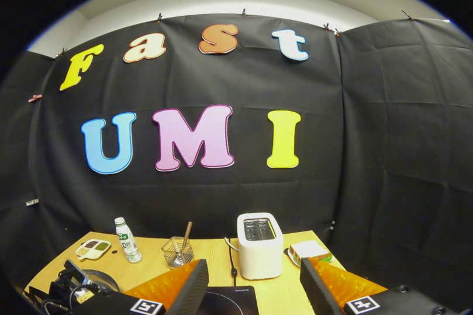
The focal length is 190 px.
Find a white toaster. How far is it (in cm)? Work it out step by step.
Position in the image: (259, 231)
Endpoints: (239, 247), (283, 243)
Size in the image = √((283 − 239)² + (247 − 243)²) = 44 px
Actual size ≈ 11.8 cm
Distance from the camera = focal length × actual size ÷ size in the image = 190 × 11.8 ÷ 44 = 51.0 cm
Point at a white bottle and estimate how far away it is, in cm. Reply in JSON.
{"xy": [126, 238], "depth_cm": 52.3}
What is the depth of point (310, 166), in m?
0.96
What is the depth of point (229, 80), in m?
0.80
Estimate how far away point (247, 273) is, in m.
0.49
